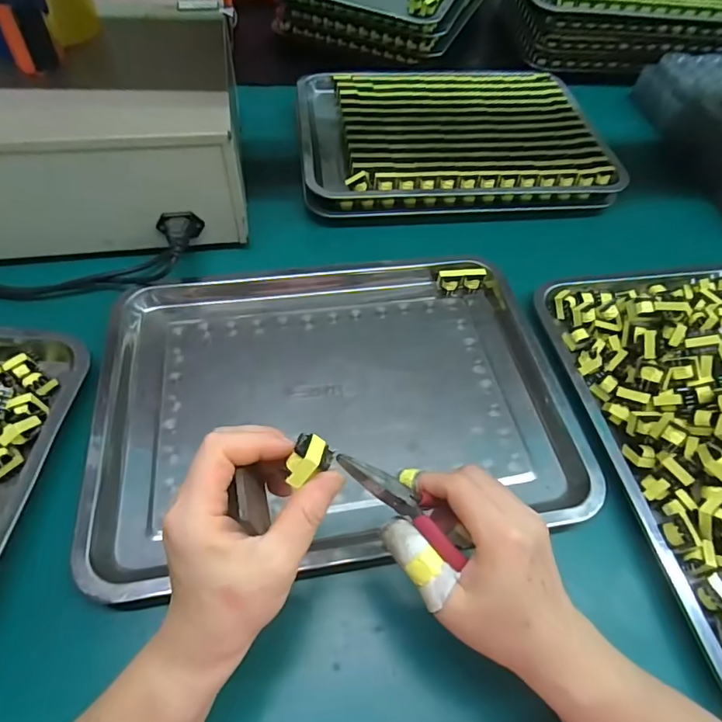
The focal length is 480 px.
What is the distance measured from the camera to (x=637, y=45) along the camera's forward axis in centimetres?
77.9

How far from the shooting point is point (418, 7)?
70.5 centimetres

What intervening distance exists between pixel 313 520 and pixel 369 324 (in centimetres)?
27.6

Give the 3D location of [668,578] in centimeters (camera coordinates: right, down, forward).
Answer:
(21.8, 15.4, 33.7)

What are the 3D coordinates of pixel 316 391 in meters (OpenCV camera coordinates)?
(-0.040, 0.028, 0.431)

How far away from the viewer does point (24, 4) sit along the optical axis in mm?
407

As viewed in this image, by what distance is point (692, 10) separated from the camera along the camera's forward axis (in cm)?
74.5

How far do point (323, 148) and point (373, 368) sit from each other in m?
0.31

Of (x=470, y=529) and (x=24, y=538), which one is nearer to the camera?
(x=470, y=529)

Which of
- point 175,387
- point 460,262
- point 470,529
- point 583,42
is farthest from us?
point 583,42

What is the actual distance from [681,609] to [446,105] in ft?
1.99

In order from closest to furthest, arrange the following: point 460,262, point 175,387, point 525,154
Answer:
point 175,387 → point 460,262 → point 525,154

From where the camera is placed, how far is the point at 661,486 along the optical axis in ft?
1.20

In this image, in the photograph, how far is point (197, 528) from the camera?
0.22 meters

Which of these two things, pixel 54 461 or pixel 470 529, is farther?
pixel 54 461

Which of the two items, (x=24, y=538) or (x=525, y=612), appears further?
(x=24, y=538)

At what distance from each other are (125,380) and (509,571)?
0.34 metres

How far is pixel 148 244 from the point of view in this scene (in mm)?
498

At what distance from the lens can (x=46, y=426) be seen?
0.37 m

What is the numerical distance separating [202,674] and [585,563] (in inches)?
10.93

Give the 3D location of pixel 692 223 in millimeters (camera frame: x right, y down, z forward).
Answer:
(413, -171, 595)

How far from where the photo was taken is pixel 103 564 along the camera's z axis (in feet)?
1.07

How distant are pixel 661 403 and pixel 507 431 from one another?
0.13 metres
